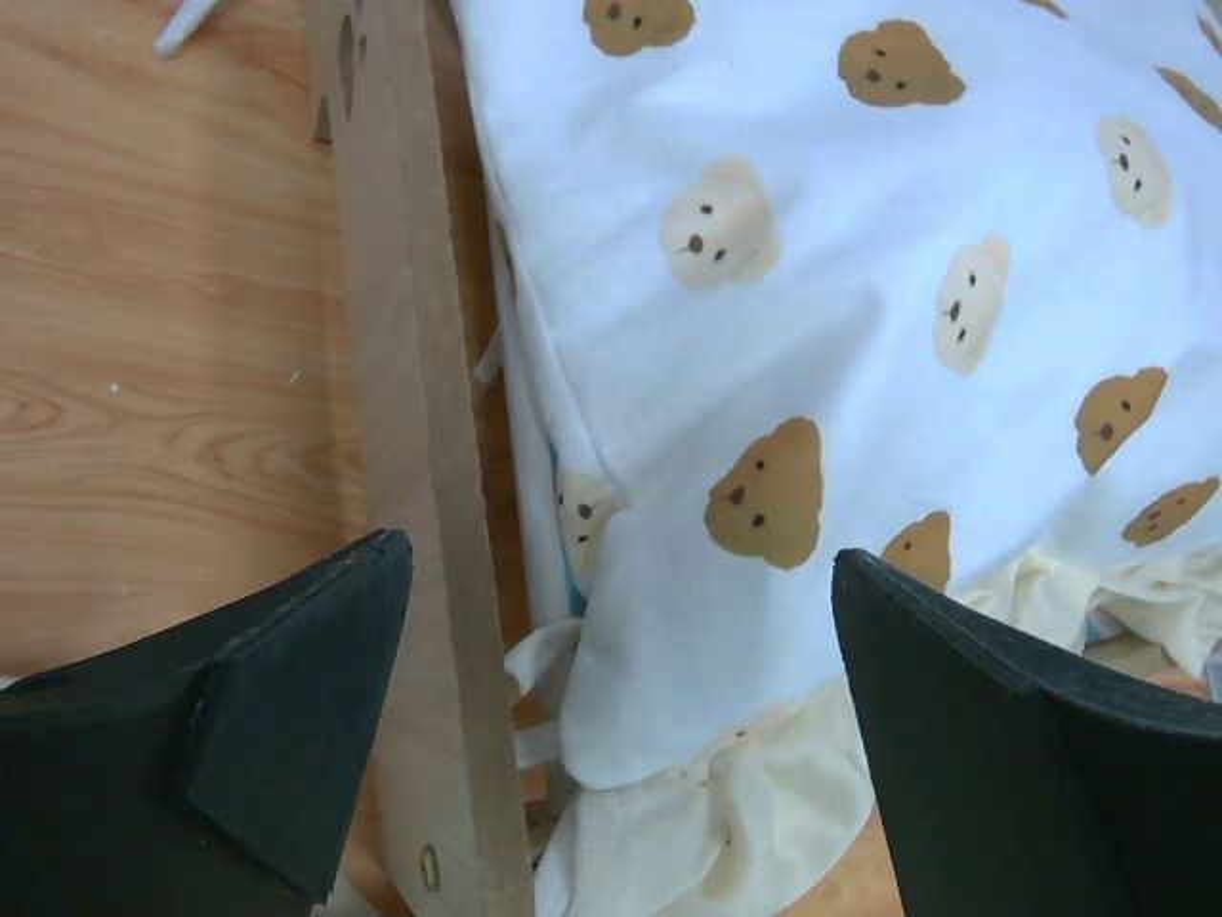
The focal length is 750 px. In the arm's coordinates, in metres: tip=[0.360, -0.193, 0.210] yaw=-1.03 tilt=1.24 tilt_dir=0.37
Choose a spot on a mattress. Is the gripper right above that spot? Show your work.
Mattress: pixel (860, 276)
Spot straight below the gripper: (410, 634)
Gap right in the picture ≈ 0.070 m
Gap up in the picture ≈ 0.086 m
Picture right, in the arm's axes = (cos(yaw), sin(yaw)) = (cos(-1.03), sin(-1.03)) = (0.515, -0.857)
Picture up, in the arm's axes = (-sin(yaw), cos(yaw)) = (0.857, 0.515)
Move = gap right × picture right + gap up × picture up = 0.070 × (0.515, -0.857) + 0.086 × (0.857, 0.515) = (0.110, -0.016) m
Goal = tip + move = (0.360, -0.193) + (0.110, -0.016) = (0.470, -0.209) m
Length of the move = √(0.110² + (-0.016)²) = 0.111 m
Lined up (within 0.02 m)? 0.111 ≥ 0.02, so no
